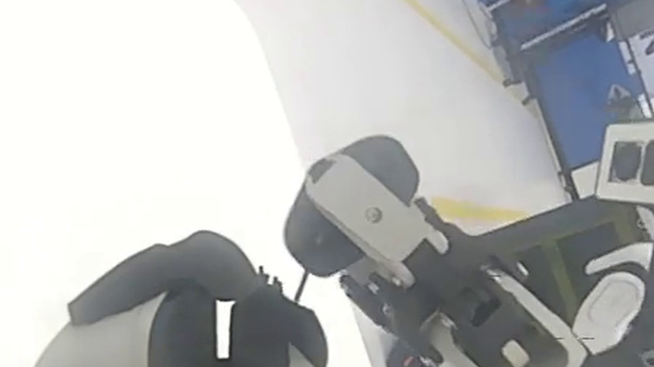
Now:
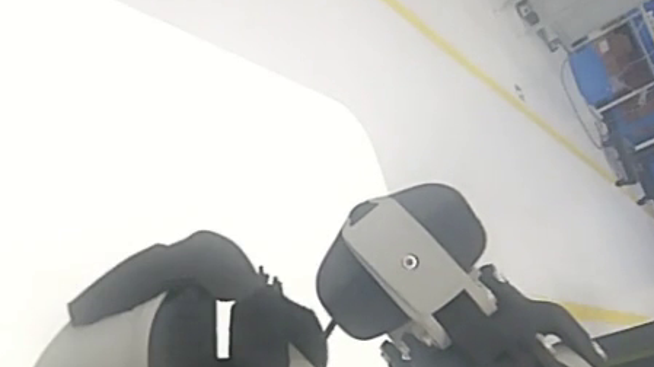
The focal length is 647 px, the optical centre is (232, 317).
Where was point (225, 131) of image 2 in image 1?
[100, 22]
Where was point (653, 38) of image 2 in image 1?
out of view
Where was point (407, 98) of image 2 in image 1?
out of view
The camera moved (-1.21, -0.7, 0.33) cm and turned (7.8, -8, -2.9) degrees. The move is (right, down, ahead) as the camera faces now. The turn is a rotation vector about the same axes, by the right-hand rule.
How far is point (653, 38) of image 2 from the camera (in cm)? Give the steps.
Match in image 1: out of view, so can't triangulate
Depth: about 535.5 cm
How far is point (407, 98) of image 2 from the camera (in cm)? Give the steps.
Match in image 1: out of view, so can't triangulate
Depth: about 270.2 cm
